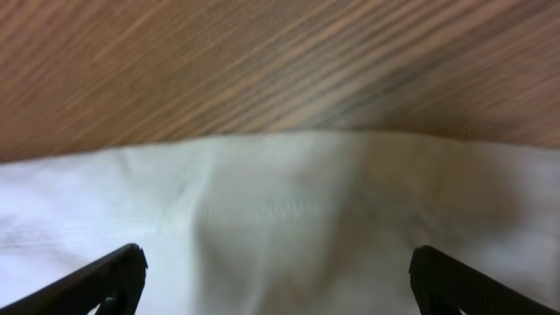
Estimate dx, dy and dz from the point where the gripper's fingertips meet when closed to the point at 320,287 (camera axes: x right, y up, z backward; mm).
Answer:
(19, -21, -25)

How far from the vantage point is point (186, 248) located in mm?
136

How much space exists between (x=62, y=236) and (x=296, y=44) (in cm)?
16.3

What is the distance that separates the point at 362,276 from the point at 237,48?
11.3 centimetres

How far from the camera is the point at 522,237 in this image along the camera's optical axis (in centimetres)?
10.0

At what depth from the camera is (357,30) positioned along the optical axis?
11.6 cm

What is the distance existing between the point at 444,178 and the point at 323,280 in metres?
0.06

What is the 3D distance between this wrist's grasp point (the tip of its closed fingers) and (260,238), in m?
0.03

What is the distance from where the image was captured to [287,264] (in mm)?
123

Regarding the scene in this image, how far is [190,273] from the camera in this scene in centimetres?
13.5

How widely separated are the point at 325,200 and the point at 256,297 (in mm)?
54

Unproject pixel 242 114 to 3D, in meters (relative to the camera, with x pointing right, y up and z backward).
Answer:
(-0.016, 0.019, -0.129)

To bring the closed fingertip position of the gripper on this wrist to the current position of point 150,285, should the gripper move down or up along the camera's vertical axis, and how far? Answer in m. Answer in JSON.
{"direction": "down", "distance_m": 0.030}

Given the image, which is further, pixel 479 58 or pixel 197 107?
pixel 197 107

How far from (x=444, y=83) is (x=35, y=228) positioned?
222mm

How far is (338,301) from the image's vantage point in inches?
4.67

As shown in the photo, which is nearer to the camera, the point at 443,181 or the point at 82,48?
the point at 443,181

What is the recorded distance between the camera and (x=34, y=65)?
165 mm

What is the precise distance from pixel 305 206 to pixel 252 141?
37mm

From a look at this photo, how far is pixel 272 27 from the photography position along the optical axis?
0.13 metres

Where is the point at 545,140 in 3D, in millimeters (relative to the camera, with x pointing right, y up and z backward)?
(94, 6, -99)

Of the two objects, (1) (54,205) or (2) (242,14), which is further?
(1) (54,205)

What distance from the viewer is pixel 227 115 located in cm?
13.1

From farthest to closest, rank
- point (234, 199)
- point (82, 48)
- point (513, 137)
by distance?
point (82, 48) → point (234, 199) → point (513, 137)

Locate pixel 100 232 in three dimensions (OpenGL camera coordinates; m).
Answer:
(-0.095, -0.041, -0.151)

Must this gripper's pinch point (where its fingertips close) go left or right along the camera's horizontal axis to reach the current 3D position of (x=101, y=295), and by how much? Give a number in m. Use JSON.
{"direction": "left", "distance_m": 0.045}

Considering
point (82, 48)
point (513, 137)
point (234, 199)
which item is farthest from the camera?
point (82, 48)
